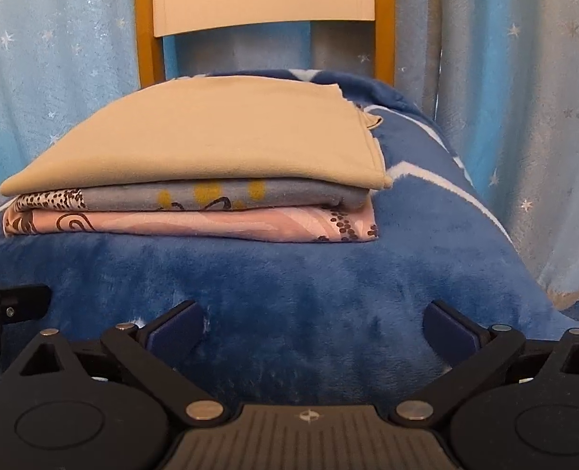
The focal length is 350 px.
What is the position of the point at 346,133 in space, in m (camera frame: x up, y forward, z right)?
(0.059, 0.200, 0.033)

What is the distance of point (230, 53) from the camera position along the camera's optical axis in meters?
0.457

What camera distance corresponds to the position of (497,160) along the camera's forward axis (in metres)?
0.390

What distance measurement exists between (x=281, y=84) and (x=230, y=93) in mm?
53

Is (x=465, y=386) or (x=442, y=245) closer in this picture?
(x=465, y=386)

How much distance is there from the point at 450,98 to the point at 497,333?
37.1 centimetres

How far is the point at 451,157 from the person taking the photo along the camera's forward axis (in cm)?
28.3

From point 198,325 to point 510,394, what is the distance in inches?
4.21

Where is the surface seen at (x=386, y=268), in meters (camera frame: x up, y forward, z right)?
(-0.015, 0.157, 0.044)

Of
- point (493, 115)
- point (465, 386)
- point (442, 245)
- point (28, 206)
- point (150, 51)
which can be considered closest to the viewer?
point (465, 386)

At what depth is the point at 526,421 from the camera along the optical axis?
0.046m

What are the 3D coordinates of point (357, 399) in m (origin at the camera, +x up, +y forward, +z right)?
(-0.058, 0.114, 0.023)

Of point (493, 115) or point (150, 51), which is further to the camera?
point (150, 51)

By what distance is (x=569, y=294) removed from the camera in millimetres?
524

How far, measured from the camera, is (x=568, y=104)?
0.294 m

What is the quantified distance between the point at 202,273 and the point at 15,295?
0.321ft

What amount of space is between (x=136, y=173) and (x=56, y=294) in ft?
0.262

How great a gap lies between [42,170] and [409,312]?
22.8cm

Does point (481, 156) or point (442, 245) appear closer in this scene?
point (442, 245)

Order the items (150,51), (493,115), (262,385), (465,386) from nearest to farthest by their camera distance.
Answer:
1. (465,386)
2. (262,385)
3. (493,115)
4. (150,51)

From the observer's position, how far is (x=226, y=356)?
13.3 cm

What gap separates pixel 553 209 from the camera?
380 millimetres

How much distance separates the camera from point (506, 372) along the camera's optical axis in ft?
0.224
